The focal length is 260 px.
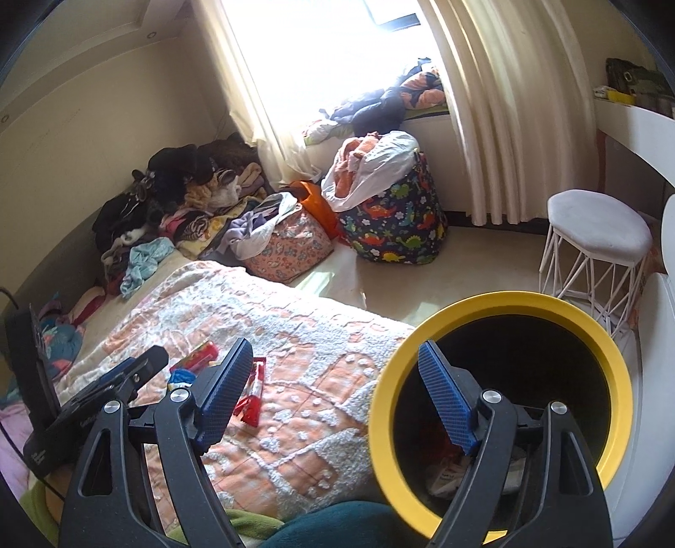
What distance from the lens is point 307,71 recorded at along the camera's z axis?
59.48 inches

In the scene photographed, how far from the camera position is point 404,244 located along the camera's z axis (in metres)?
1.151

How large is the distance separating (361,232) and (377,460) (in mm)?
1124

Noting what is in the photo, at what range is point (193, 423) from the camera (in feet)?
0.224

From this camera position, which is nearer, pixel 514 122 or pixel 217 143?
pixel 514 122

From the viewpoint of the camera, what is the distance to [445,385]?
0.090 m

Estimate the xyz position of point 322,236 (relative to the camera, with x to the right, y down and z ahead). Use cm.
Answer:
(-8.1, -25.3, 161.3)

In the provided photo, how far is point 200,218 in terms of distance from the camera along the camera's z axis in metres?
1.565

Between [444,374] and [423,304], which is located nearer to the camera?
[444,374]

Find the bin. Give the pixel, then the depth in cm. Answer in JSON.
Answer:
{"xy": [498, 304], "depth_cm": 25.2}

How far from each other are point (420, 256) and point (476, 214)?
34.4cm

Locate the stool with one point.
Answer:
[598, 227]

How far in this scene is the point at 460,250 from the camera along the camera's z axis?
1189mm

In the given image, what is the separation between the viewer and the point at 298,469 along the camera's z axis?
0.208 meters

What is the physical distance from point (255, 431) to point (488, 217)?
1330 mm

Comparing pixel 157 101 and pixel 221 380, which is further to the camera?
pixel 157 101

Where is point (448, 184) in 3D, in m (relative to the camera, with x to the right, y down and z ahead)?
(0.582, -0.478, 1.194)

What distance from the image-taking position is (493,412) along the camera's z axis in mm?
66

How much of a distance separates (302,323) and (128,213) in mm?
1749
